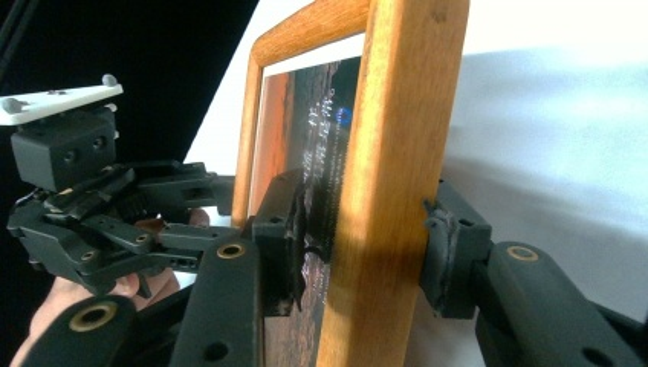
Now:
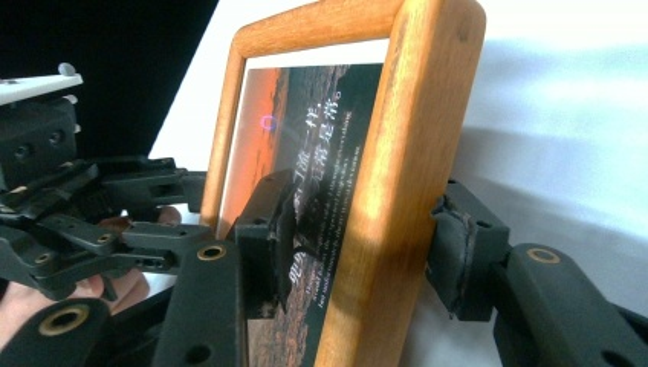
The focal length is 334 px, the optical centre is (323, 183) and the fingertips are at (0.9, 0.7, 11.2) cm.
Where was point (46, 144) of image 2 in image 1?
[90, 150]
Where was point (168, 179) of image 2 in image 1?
[199, 183]
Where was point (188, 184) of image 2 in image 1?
[217, 187]
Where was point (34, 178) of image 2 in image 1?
[79, 181]
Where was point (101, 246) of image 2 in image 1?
[139, 246]
